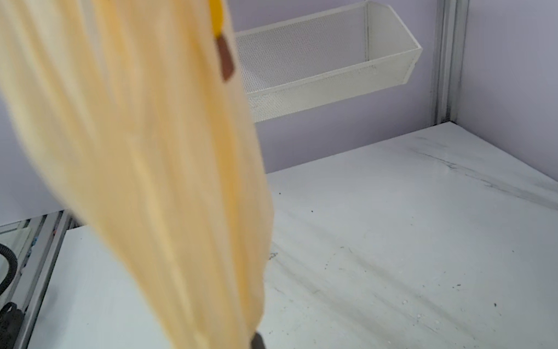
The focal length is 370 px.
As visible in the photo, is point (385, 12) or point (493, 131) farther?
point (493, 131)

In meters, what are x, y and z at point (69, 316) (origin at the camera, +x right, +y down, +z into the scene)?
(-0.263, 0.165, 0.444)

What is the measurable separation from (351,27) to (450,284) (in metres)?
0.373

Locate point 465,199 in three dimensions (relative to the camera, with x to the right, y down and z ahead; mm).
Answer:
(249, 29, 544)

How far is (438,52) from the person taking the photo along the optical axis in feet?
2.265

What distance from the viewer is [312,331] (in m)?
0.402

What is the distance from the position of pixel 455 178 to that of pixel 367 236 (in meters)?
0.178

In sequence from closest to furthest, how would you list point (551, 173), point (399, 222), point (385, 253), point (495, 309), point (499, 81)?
point (495, 309) < point (385, 253) < point (399, 222) < point (551, 173) < point (499, 81)

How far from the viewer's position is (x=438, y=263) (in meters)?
0.460

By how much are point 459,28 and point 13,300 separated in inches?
31.26

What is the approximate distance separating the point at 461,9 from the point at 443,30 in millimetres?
40

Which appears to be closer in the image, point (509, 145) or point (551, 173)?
point (551, 173)

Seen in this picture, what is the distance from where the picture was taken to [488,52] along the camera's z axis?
626 millimetres

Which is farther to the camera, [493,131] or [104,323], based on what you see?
[493,131]

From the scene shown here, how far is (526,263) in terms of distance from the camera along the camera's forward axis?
17.70 inches

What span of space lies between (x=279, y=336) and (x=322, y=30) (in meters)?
0.419

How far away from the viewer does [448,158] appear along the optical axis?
62.5 cm

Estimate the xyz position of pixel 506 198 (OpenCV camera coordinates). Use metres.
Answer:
(0.296, 0.026, 0.535)

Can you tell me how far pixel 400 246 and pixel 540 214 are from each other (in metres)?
0.178

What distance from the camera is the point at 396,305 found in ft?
1.372

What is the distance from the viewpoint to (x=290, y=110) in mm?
517

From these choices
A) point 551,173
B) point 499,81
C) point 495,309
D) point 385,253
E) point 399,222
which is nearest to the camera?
point 495,309

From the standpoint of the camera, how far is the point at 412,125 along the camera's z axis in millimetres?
749
